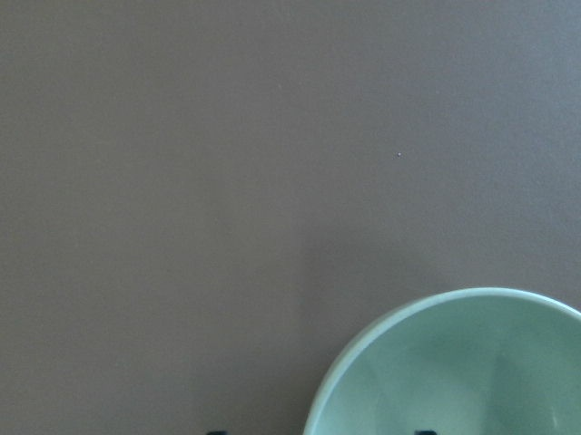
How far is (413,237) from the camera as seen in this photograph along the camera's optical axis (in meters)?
0.208

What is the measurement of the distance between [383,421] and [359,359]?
34 mm

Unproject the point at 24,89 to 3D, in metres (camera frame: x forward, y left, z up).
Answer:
(0.201, 0.128, 0.063)

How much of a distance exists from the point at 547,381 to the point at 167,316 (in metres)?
0.180

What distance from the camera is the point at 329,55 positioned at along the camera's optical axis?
0.693 ft

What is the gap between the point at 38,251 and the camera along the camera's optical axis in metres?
0.197

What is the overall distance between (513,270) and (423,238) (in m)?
0.048

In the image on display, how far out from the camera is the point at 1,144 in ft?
0.653

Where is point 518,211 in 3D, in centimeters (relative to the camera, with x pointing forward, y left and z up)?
(21.2, -11.4, 0.4)

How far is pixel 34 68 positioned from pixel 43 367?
14.2cm

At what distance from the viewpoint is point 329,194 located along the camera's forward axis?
20.7 cm

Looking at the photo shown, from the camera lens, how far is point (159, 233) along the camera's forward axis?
7.91 inches

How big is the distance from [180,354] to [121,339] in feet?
0.093

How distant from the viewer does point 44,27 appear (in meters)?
0.204

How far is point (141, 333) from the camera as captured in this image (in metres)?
0.197

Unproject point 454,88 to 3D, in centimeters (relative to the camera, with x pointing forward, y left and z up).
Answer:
(21.4, -8.3, 6.7)

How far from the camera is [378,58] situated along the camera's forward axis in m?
0.213

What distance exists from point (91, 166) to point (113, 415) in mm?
117
